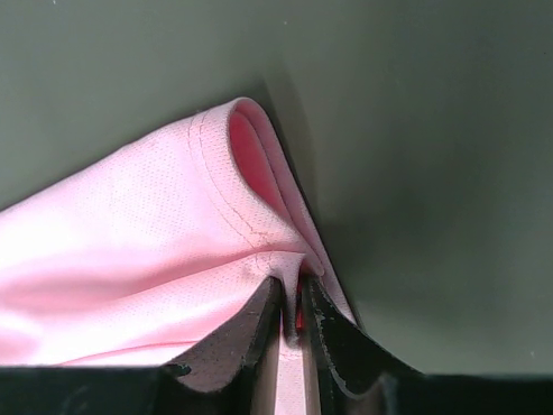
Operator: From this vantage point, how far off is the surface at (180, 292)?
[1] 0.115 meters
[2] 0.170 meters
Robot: [2]
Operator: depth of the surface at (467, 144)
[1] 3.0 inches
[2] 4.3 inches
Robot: [2]
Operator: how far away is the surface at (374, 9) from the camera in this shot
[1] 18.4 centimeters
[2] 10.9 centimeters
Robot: [2]
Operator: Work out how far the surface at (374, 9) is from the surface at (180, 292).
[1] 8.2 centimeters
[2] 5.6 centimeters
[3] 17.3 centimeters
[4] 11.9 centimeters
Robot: [4]
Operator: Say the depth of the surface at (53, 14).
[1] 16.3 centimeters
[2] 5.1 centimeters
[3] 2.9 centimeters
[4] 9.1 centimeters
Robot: [1]
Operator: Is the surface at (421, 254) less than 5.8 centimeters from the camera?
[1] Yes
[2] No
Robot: [2]
